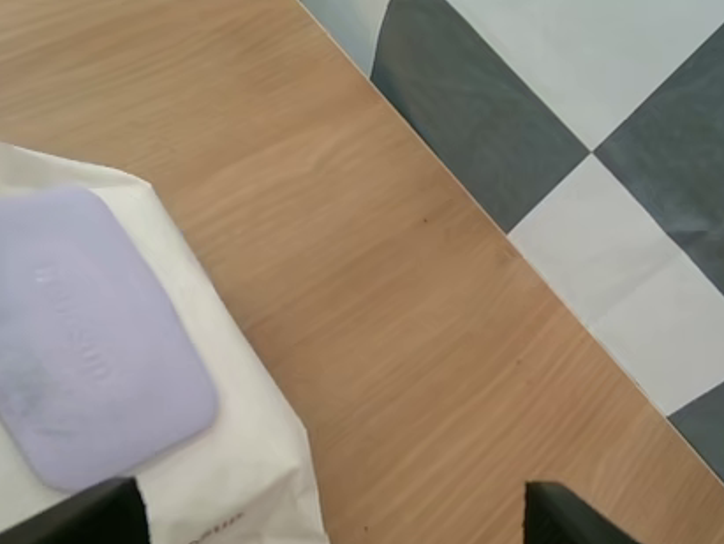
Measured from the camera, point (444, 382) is 38.0 centimeters away.
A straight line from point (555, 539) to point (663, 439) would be 36.2 centimeters long.
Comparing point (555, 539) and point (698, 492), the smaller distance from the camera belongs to point (555, 539).
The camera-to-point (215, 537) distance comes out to 25.7 centimeters.
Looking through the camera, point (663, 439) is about 41.2 centimeters away.
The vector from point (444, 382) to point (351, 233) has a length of 10.4 centimeters.
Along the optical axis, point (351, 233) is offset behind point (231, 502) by 15.6 centimeters.
